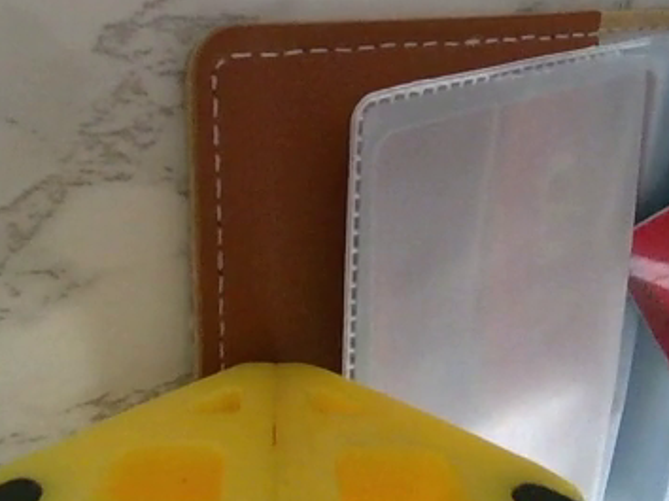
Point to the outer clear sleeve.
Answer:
(497,235)

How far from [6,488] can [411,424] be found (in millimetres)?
38

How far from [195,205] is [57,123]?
0.018 meters

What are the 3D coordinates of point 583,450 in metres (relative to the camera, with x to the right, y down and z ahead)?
(0.041, 0.033, 0.129)

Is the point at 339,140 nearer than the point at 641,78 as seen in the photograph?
Yes

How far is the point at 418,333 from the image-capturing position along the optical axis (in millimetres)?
97

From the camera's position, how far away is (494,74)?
0.091 metres

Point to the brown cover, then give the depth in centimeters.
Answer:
[271,197], 8.4 centimeters

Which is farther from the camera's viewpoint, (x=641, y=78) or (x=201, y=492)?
(x=641, y=78)

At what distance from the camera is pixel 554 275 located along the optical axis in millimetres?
108

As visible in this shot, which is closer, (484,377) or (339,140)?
(339,140)

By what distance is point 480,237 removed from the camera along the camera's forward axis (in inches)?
3.83

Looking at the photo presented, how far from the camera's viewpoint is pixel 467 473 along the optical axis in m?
0.069

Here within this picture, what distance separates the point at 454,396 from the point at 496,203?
2.8cm

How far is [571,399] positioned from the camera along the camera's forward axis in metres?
0.122

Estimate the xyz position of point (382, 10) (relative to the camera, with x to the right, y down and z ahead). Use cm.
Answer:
(0.6, -2.8, 8.6)

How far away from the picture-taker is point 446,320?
9.9cm

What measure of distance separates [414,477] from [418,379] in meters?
0.028

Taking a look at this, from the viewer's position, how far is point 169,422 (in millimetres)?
75
